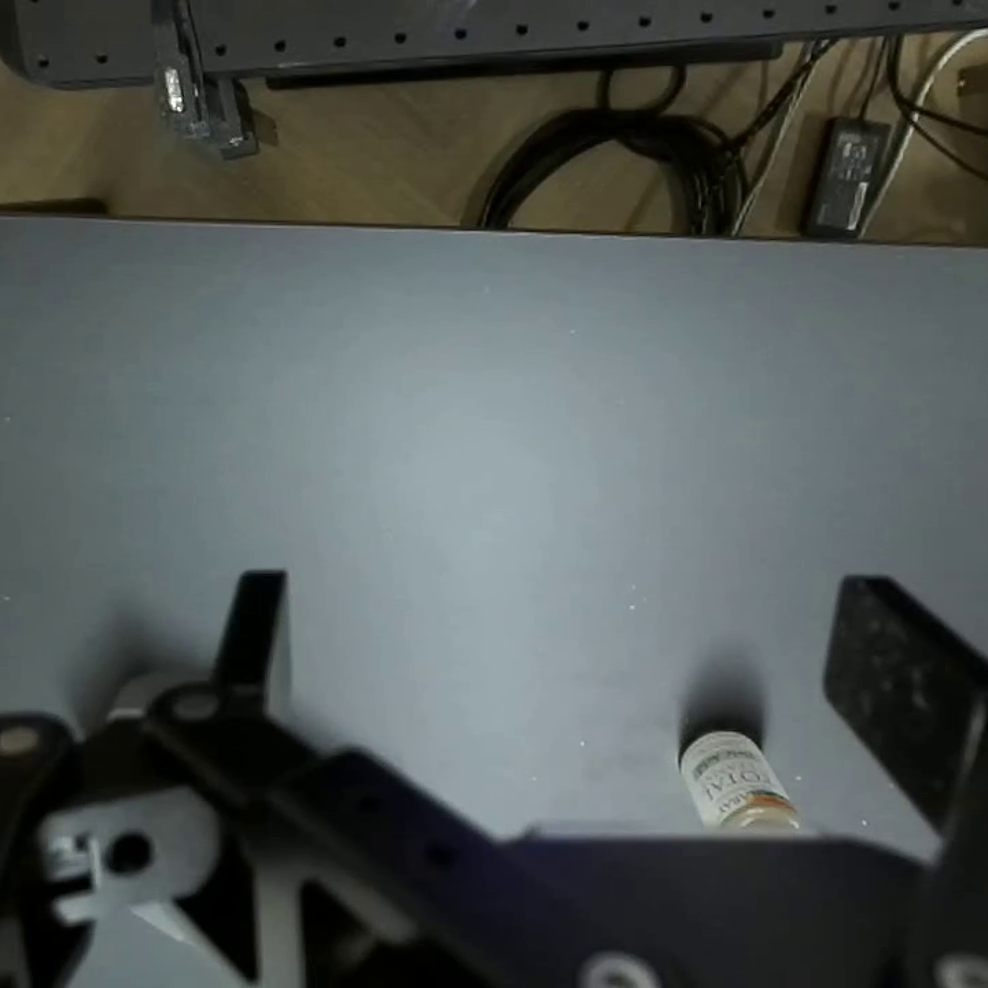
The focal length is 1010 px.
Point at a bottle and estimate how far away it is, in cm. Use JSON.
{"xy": [727, 781], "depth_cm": 57.3}
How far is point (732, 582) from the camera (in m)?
0.593
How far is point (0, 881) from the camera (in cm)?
8.7
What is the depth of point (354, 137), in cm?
123.2
